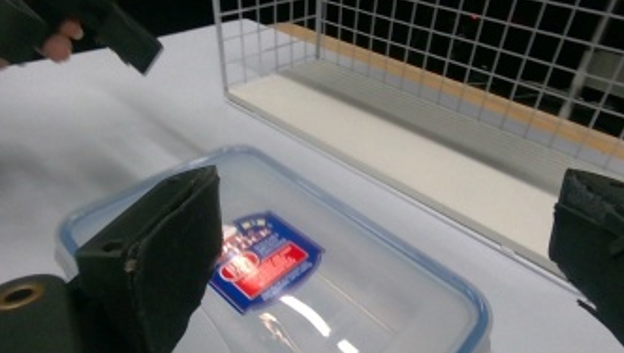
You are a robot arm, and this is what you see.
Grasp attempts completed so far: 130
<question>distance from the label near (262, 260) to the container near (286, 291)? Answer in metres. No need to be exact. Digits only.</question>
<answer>0.02</answer>
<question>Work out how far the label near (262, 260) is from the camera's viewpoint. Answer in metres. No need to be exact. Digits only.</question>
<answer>0.19</answer>
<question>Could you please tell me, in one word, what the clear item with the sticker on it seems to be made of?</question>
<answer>Plastic</answer>
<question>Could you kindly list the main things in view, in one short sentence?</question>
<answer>In view are a clear tub with a blue and red label, a wire rack with a pale base, a white table and dark gripper parts.</answer>
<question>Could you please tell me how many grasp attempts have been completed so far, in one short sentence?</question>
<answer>So far, 130 grasp attempts have been completed.</answer>
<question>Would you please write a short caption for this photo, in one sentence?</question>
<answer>A robot gripper hovers over a work table during a handling task.</answer>
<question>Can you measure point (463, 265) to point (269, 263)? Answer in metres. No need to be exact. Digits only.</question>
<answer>0.16</answer>
